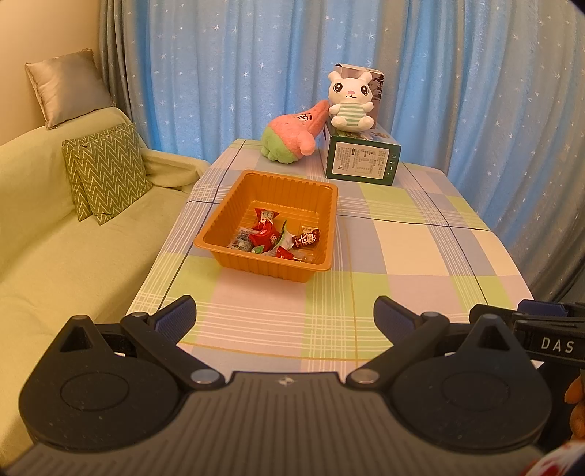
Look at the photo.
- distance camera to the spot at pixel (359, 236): 56.9cm.
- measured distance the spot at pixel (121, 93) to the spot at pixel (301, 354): 159.3cm.
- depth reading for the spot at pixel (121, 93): 120.2cm.
